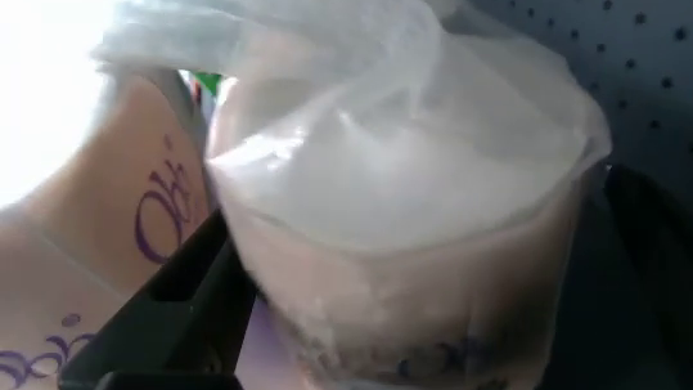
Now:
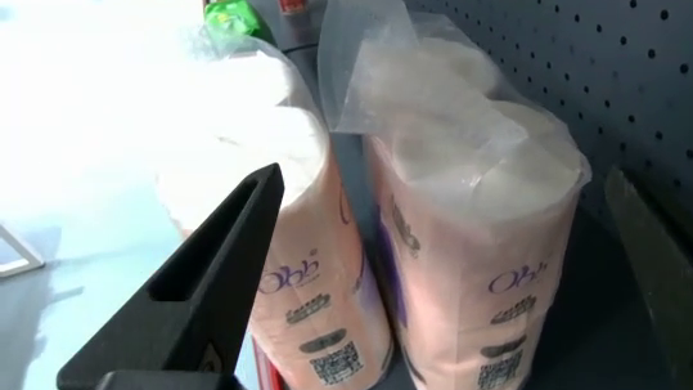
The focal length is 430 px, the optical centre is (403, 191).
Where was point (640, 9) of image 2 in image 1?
out of view
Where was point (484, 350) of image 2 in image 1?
out of view
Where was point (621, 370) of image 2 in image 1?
out of view
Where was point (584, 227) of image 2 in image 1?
[604, 236]
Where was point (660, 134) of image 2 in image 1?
out of view
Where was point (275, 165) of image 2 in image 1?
moved
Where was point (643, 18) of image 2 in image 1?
out of view
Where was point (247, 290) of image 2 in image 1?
on the gripper
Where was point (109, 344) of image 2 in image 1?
on the gripper
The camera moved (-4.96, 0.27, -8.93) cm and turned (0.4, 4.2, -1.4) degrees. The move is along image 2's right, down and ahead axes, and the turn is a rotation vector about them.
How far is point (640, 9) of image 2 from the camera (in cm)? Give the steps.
In image 1: out of view, so can't triangulate
Estimated depth ≈ 28.0 cm
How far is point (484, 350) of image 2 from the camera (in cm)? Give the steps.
In image 1: out of view, so can't triangulate
Estimated depth ≈ 21.7 cm
